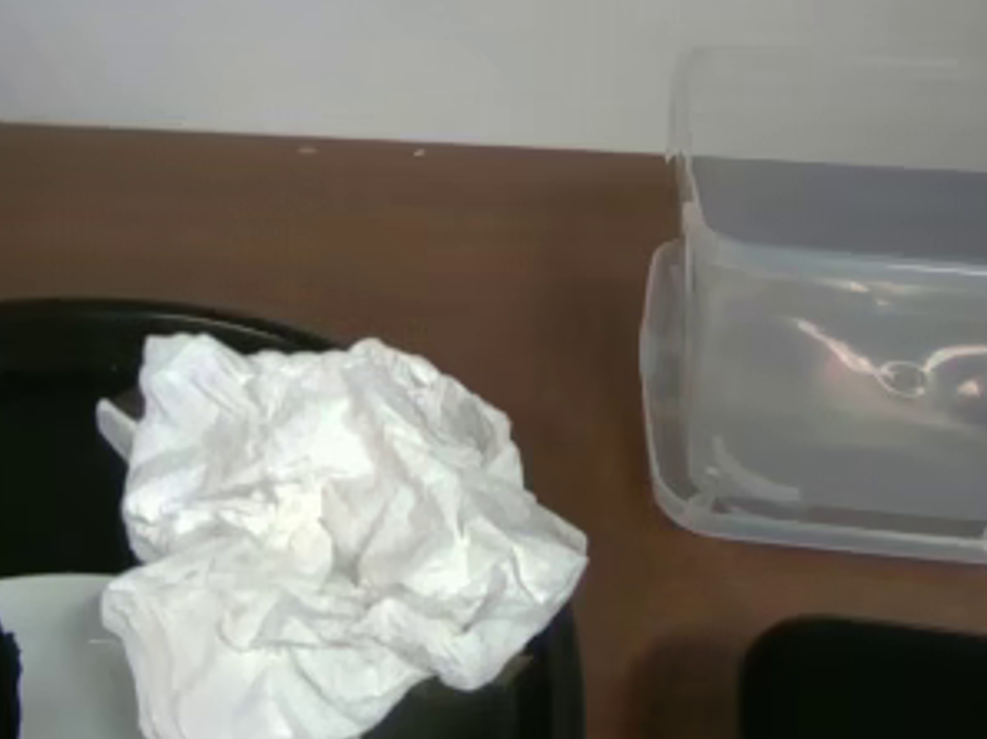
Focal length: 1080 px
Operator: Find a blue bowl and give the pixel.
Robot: This photo doesn't show any blue bowl.
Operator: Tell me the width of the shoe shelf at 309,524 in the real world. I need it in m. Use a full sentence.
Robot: I don't see a shoe shelf.
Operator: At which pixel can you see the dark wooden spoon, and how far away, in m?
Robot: I don't see any dark wooden spoon in this image.
